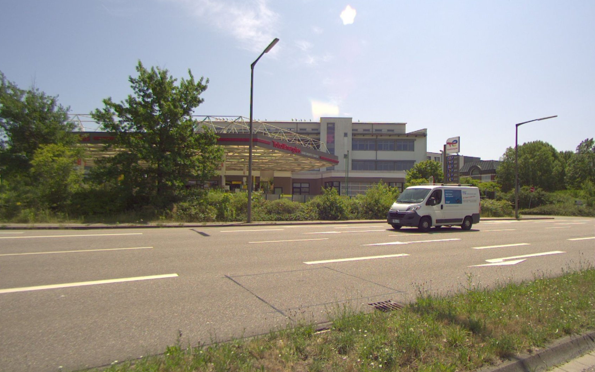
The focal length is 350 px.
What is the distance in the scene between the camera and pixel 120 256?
7.90 metres

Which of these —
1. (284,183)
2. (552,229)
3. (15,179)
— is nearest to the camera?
(552,229)

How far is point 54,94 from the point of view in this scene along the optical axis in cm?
2350

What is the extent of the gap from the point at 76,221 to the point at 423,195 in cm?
1694

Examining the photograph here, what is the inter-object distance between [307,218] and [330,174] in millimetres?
22312

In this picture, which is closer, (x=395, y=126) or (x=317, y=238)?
(x=317, y=238)

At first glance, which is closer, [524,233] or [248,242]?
[248,242]

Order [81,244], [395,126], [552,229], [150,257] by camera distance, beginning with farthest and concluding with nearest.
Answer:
[395,126]
[552,229]
[81,244]
[150,257]

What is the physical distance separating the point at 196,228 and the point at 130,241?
13.9 ft

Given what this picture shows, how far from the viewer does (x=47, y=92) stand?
23157 millimetres

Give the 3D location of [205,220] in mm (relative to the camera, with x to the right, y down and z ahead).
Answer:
(-4902, 1762, 18845)

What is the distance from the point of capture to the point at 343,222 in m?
18.8

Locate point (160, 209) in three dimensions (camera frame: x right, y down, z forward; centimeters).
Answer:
(-769, 125, 1991)

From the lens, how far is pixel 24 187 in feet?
63.6

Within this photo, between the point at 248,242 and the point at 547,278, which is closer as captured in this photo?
the point at 547,278

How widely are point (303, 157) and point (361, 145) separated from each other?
40188 mm

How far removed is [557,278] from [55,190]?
2249 cm

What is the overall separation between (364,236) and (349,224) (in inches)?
208

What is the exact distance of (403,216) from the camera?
53.8ft

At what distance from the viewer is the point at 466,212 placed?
56.2 feet

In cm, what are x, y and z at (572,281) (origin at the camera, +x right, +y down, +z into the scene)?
(429, 143, 518)

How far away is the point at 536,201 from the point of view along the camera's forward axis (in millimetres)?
48767

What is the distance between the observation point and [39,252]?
27.0 ft
